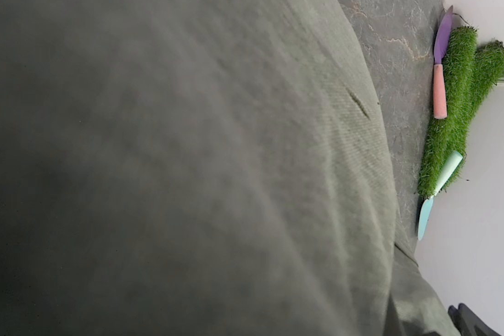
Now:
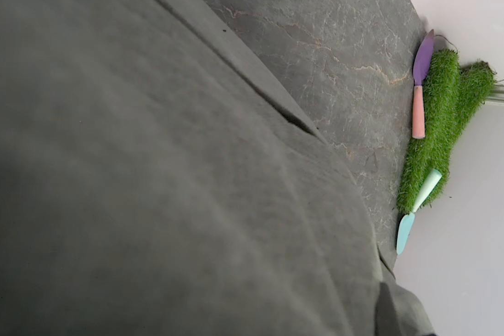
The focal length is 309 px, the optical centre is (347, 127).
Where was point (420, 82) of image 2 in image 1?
[439, 61]
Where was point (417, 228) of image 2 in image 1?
[436, 213]
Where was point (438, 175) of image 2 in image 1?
[458, 156]
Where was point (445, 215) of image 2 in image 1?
[461, 200]
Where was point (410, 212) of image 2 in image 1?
[431, 196]
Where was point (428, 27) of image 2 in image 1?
[446, 4]
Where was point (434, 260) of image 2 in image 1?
[453, 246]
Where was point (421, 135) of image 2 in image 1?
[443, 115]
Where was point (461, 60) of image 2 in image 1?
[478, 39]
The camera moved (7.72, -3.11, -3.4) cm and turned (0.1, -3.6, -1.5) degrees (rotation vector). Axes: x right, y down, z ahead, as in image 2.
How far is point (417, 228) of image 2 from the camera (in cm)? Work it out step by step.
Match in image 1: (436, 213)
Lens distortion: small, but non-square pixels can throw off triangulation
Depth ≈ 79.4 cm
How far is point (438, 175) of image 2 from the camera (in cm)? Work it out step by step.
Match in image 1: (458, 156)
Lens distortion: small
Without the rotation = (458, 156) rotated by (-0.1, 3.6, 1.5) degrees = (480, 161)
Shift in x = 480 - 438 = 42 px
Pixels from centre = 480 - 347 = 133 px
Depth = (focal length · move right - pixels from centre · move ahead) / shift = (309 · 7.72 - 133 · (-3.4)) / 42 = (2385.48 - (-452.2)) / 42 = 2837.68 / 42 = 67.6 cm
